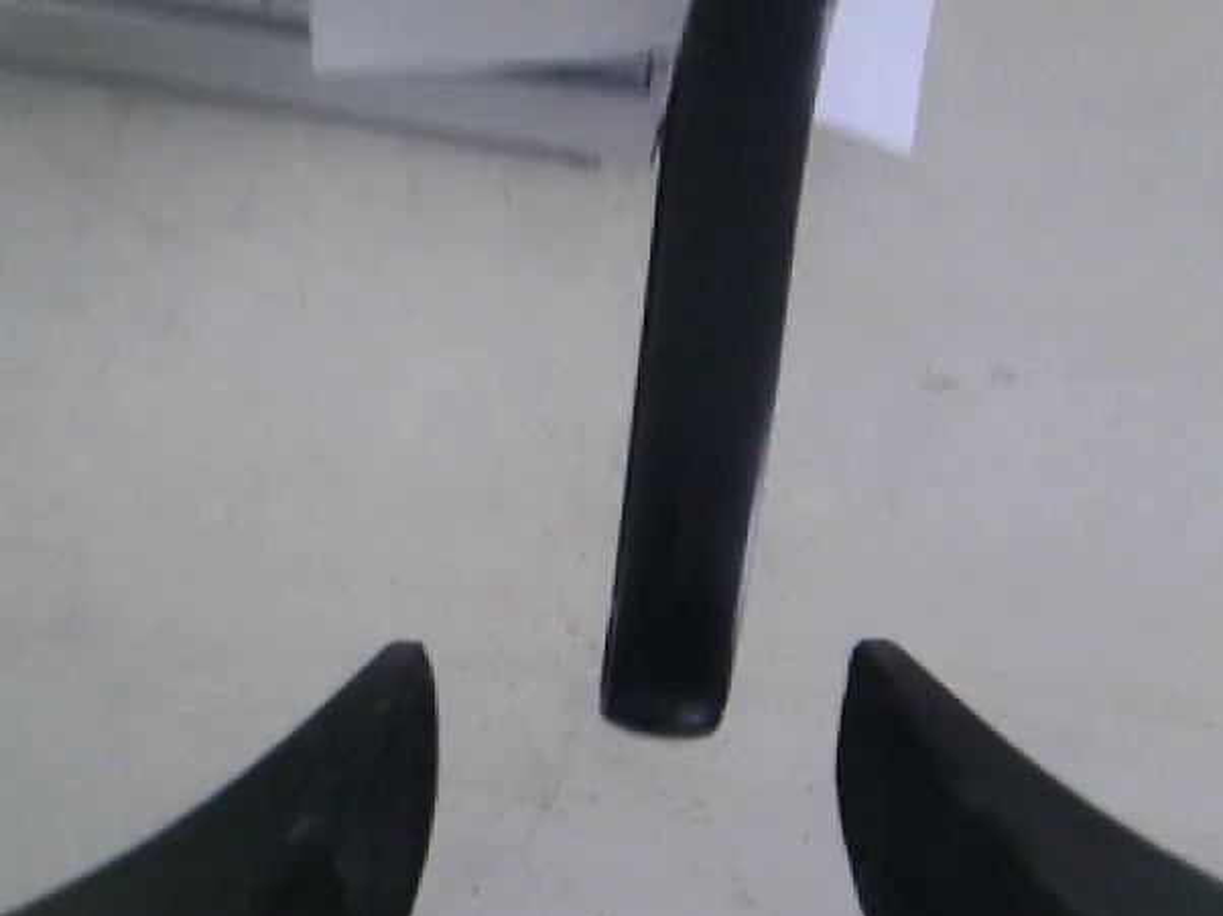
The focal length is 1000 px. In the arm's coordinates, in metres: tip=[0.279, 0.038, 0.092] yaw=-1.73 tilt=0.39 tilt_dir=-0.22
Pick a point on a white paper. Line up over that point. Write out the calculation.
White paper: pixel (896, 31)
Spot straight below the gripper: (622, 599)
Offset right in the picture: about 0.046 m
Offset up in the picture: about 0.110 m
Picture right, in the arm's axes = (cos(yaw), sin(yaw)) = (cos(-1.73), sin(-1.73)) = (-0.159, -0.987)
Picture up, in the arm's axes = (-sin(yaw), cos(yaw)) = (0.987, -0.159)
Move = offset right * picture right + offset up * picture up = 0.046 * (-0.159, -0.987) + 0.110 * (0.987, -0.159) = (0.101, -0.063) m
New position = tip + move = (0.279, 0.038) + (0.101, -0.063) = (0.380, -0.025) m
Distance to move = sqrt(0.101^2 + (-0.063)^2) = 0.119 m
Lined up to begin with (within 0.02 m)? 0.119 >= 0.02, so no
